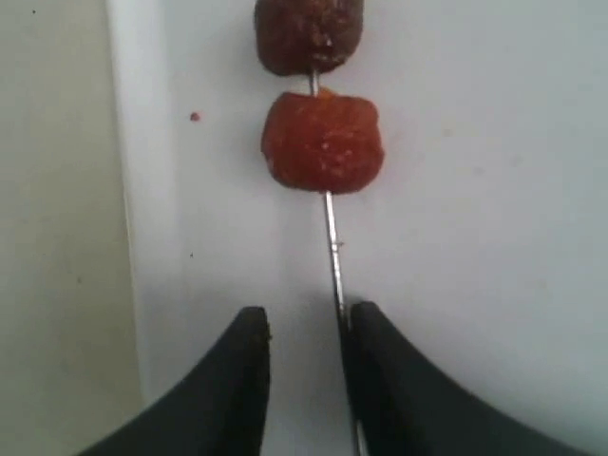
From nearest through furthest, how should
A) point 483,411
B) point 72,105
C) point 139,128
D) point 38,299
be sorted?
1. point 483,411
2. point 139,128
3. point 72,105
4. point 38,299

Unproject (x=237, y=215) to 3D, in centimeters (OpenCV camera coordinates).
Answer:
(-2.0, 0.2, 14.7)

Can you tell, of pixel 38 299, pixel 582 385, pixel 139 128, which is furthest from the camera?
pixel 38 299

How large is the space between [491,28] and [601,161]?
35 millimetres

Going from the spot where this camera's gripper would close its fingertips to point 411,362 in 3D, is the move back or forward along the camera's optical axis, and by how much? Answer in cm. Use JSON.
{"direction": "back", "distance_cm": 3.3}

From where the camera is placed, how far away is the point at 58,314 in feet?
0.739

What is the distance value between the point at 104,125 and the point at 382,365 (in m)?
0.151

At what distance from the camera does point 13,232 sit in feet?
0.798

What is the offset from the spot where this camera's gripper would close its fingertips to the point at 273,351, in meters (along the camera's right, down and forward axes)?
(-0.010, 0.009, 0.022)

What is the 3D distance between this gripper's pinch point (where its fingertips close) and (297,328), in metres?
0.018

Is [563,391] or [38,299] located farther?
[38,299]

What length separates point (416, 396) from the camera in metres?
0.076

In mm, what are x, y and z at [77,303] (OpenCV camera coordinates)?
(-102, 43, 214)

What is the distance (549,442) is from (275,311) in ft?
0.295

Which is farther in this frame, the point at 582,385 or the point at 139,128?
the point at 139,128

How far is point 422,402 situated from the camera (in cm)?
7.4

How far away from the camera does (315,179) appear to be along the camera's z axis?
0.360 ft

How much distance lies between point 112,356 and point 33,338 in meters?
0.070

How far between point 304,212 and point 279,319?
35 mm

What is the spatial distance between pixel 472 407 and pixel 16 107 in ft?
0.787

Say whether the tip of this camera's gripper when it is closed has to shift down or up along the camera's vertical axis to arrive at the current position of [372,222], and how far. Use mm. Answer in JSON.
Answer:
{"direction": "up", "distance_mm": 30}

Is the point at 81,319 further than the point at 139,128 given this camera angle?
Yes

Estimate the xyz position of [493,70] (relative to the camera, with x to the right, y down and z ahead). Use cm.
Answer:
(4.1, -2.9, 10.0)

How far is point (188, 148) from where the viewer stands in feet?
0.516

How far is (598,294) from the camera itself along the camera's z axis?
9.4 centimetres

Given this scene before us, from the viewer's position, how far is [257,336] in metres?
0.101

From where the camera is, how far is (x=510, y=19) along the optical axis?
0.097 meters
